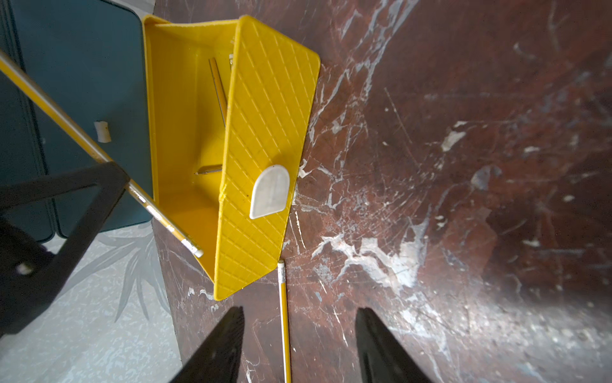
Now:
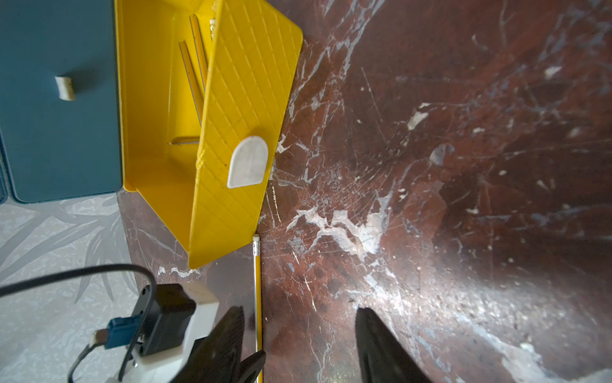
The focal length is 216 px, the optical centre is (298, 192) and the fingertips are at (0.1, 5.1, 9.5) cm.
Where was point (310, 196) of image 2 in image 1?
[335, 222]
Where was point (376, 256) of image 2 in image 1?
[413, 290]
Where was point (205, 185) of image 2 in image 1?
[228, 217]
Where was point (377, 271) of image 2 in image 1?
[416, 307]
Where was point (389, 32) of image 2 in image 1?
[414, 49]
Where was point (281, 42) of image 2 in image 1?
[298, 70]
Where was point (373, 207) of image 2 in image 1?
[406, 235]
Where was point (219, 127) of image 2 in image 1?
[240, 160]
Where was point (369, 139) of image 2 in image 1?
[397, 162]
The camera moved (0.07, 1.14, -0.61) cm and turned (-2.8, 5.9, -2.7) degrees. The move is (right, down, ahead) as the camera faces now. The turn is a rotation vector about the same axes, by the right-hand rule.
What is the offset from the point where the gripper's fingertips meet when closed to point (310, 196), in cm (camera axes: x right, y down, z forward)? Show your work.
In image 1: (335, 222)
Lens distortion: small, but non-square pixels can throw off triangulation
Depth: about 17.6 cm
Right of the camera = (x - centre x) * depth / focal length = (310 - 298) * 17.6 / 216 = 1.0 cm
Down from the camera = (y - centre y) * depth / focal length = (196 - 192) * 17.6 / 216 = 0.3 cm
From the fingertips = (right, down, depth) - fingertips = (1.0, 0.3, 17.6) - (0.1, 5.1, 9.5) = (0.9, -4.8, 8.1) cm
Between the fingers? no
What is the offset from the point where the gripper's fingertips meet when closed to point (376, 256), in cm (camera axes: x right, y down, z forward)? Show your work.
In image 1: (413, 290)
Lens distortion: small, but non-square pixels can throw off triangulation
Depth: about 14.8 cm
Right of the camera: about 5.4 cm
Down from the camera: about 4.1 cm
From the fingertips = (right, down, depth) - fingertips = (5.4, 4.1, 14.8) - (0.1, 5.1, 9.5) = (5.3, -1.0, 5.3) cm
Between the fingers? no
